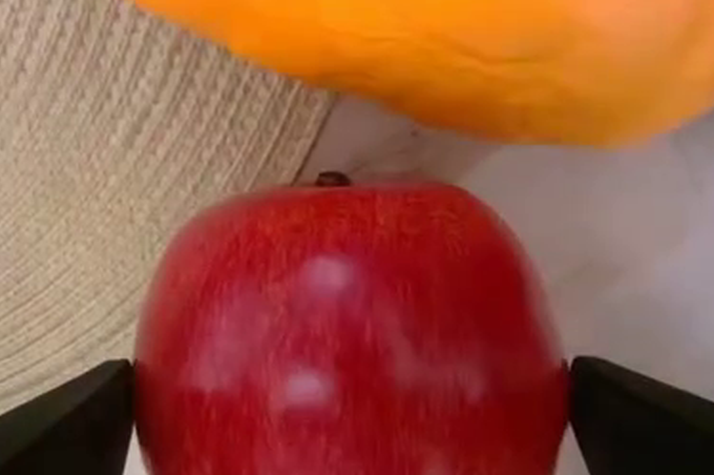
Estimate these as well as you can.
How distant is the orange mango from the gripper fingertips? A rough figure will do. 61 mm
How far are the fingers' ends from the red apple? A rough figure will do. 25 mm
